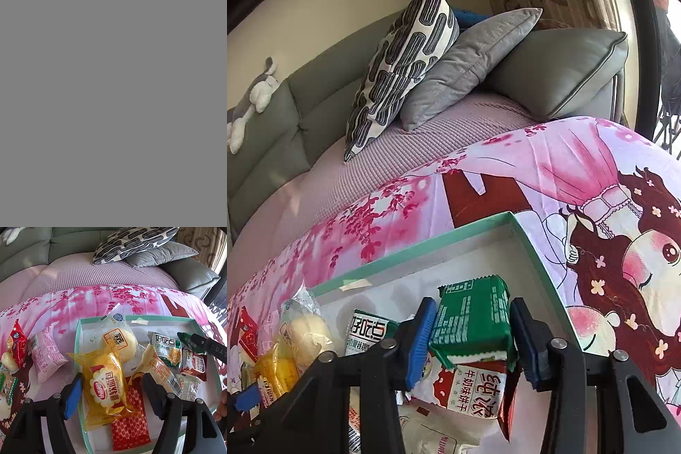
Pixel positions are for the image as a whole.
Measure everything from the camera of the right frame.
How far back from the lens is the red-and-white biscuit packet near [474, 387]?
approx. 9.7 cm
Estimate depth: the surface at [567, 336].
approx. 10.6 cm
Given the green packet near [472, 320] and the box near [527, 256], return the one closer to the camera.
the green packet
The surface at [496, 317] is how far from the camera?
approx. 10.1 cm
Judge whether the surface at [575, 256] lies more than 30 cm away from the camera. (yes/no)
no
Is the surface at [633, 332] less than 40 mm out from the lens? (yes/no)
no
